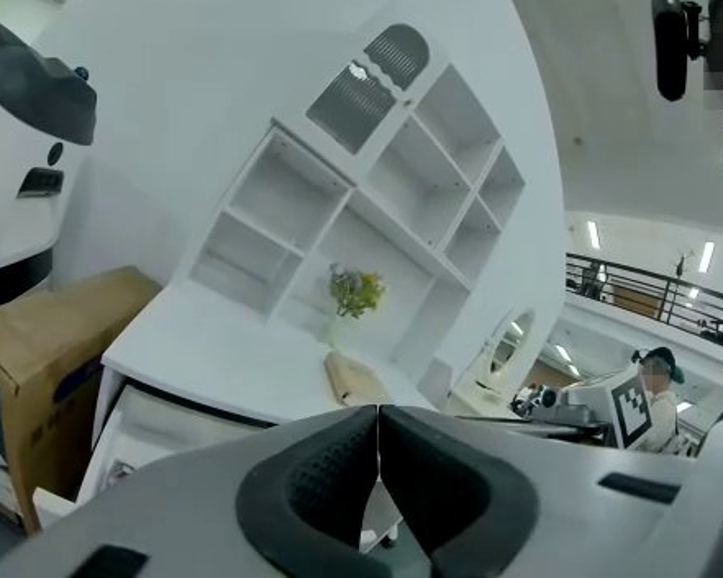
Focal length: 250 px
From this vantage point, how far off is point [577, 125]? About 332.4 centimetres from the camera.
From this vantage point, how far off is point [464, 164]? About 103.3 centimetres from the camera.
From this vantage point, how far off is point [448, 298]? About 118.1 centimetres from the camera.
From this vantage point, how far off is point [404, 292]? About 122.7 centimetres from the camera.
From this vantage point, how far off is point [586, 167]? About 377.9 centimetres from the camera.
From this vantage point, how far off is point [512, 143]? About 128.3 centimetres from the camera.
